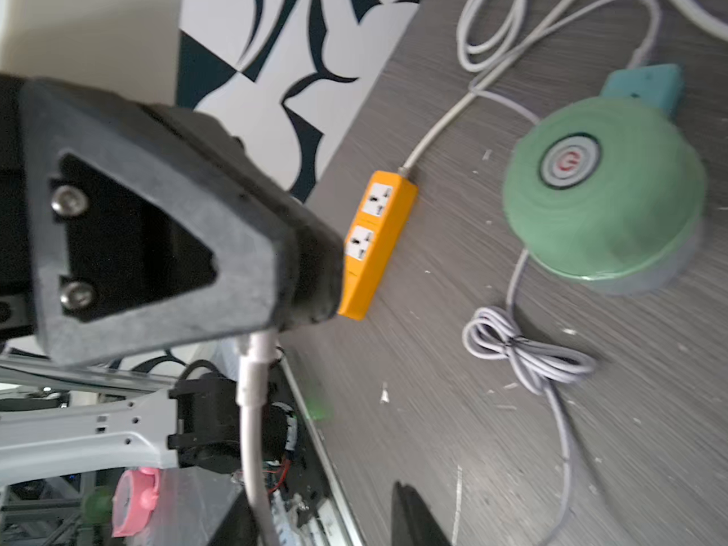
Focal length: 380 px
- my fingertips and the orange power strip, less than 700 mm apart? Reply YES or NO.
- YES
